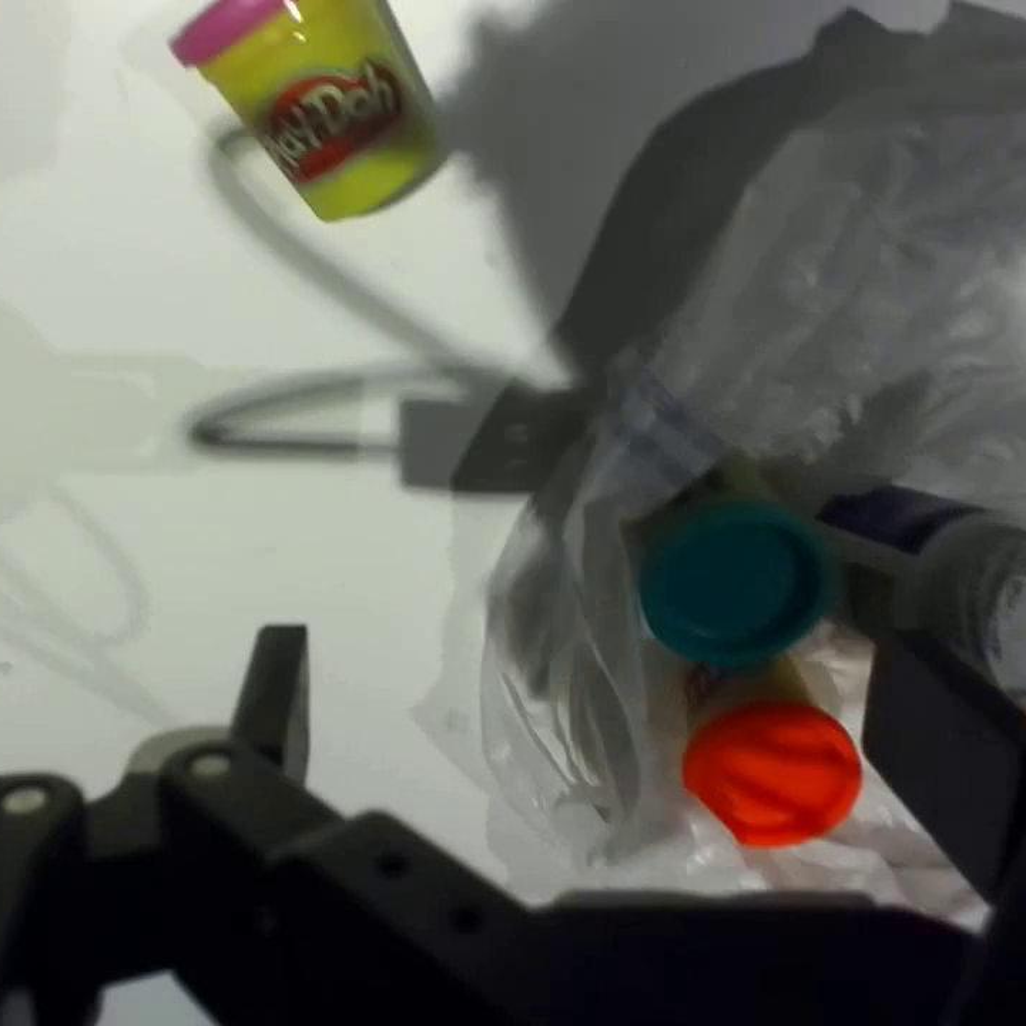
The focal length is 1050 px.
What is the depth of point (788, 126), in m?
0.280
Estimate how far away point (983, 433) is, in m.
0.309
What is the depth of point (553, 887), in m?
0.422
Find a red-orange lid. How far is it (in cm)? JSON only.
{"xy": [771, 777], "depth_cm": 31.0}
